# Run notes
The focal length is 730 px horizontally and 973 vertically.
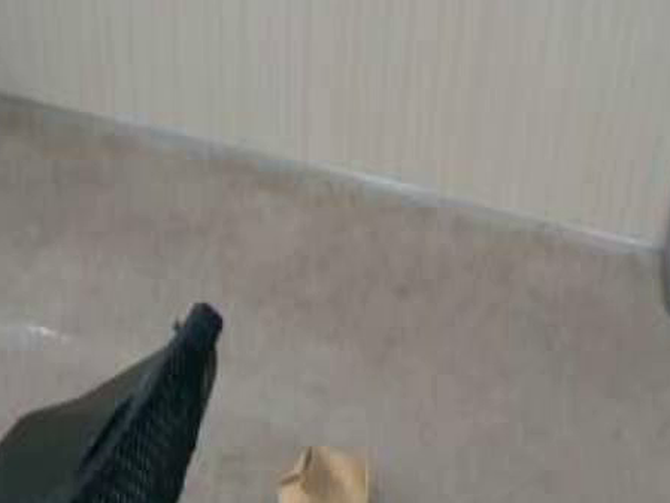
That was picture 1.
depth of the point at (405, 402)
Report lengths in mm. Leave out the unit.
761
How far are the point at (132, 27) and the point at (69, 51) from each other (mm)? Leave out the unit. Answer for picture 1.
103
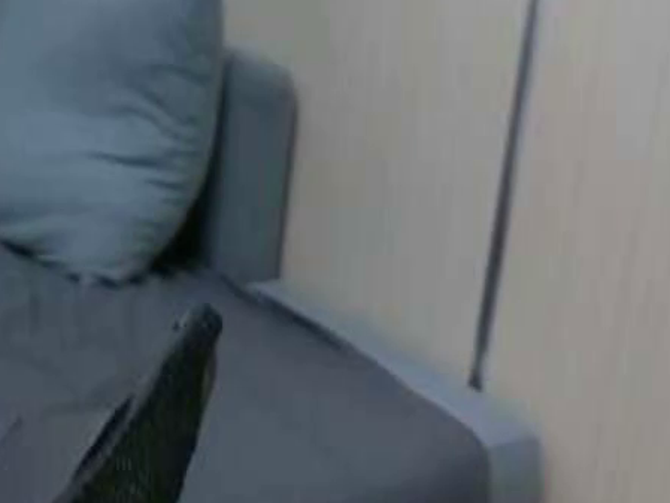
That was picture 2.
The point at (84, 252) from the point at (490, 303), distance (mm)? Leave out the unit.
552
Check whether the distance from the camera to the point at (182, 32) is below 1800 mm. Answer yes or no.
Yes.
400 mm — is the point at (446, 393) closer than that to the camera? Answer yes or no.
No.
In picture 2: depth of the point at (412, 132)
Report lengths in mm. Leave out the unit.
1093
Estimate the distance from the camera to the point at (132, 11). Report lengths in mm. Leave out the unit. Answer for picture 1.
1129
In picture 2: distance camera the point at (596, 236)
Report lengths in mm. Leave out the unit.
875
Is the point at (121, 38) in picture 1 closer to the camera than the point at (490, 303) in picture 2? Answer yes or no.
No.
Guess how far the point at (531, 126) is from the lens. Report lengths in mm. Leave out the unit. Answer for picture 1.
1036
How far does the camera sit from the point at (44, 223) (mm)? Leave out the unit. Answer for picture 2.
1102
